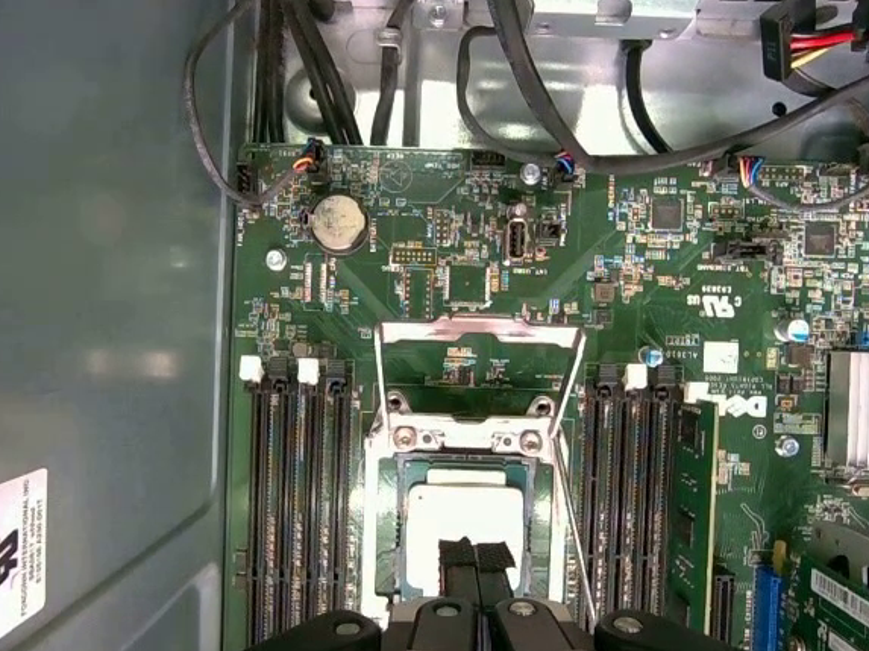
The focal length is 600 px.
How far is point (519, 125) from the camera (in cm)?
23.9
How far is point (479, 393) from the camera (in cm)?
22.6
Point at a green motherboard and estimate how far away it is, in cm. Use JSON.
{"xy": [704, 477], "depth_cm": 19.7}
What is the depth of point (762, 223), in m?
0.225
